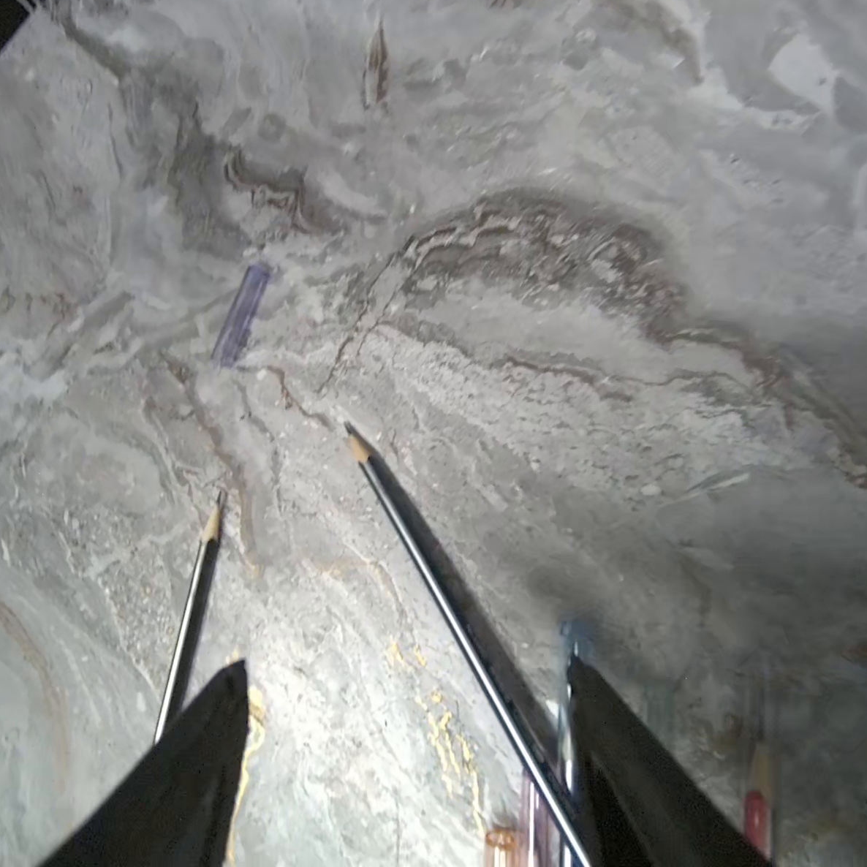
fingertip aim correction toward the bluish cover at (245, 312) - left: 0.081 m and up: 0.025 m
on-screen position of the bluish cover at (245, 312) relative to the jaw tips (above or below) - above
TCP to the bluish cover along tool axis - 0.170 m
